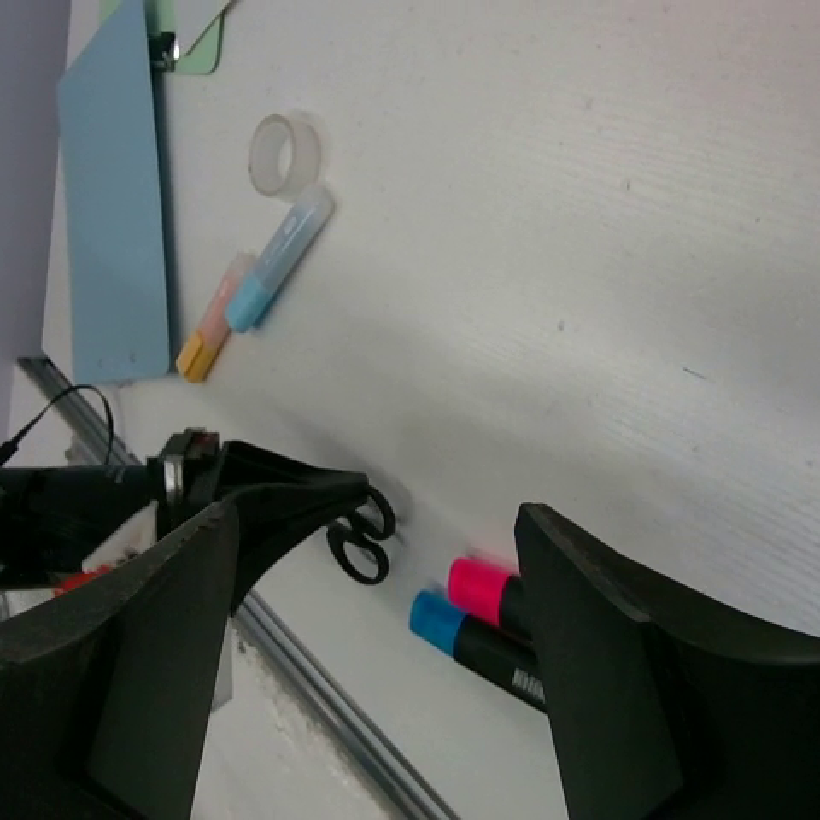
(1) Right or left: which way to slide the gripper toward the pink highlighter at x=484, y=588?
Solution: Right, I think.
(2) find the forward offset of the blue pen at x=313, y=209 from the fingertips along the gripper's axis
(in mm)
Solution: Approximately 277 mm.
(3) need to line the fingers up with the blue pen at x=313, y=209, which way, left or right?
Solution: It's left for the blue pen at x=313, y=209.
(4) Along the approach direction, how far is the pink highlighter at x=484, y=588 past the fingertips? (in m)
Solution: Approx. 0.071 m.
